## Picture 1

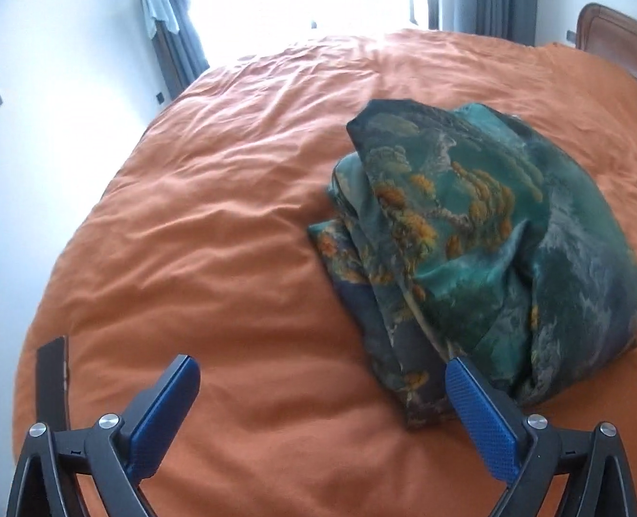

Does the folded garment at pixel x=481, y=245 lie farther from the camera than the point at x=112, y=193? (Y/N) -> N
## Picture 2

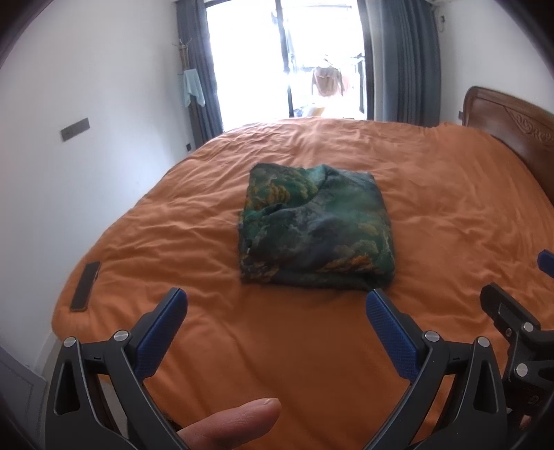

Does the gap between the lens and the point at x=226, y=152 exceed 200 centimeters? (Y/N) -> N
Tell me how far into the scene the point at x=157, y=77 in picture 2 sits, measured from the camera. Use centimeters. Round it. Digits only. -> 150
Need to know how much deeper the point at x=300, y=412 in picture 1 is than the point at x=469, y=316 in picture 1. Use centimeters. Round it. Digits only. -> 4
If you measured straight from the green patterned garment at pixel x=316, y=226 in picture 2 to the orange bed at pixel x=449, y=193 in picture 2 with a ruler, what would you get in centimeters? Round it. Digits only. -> 58
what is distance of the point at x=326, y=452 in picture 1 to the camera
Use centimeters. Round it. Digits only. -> 17
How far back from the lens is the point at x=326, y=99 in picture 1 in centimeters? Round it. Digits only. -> 51
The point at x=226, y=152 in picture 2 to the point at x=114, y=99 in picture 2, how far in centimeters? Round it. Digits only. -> 126
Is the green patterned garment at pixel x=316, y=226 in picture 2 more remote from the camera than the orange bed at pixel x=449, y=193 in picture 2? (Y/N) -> N
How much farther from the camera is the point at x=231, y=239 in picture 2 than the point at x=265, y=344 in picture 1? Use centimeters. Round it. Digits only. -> 23
